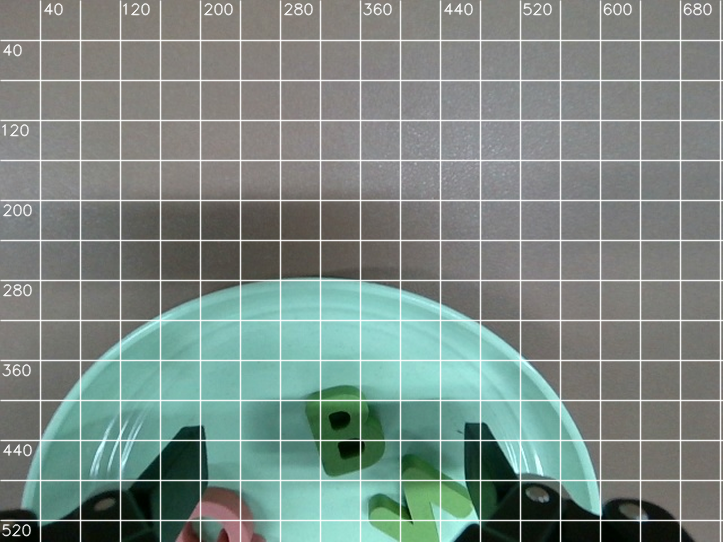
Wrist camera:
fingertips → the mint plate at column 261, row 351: 4.1 cm.
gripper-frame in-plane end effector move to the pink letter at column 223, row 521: 4.2 cm to the left, 3.3 cm down.
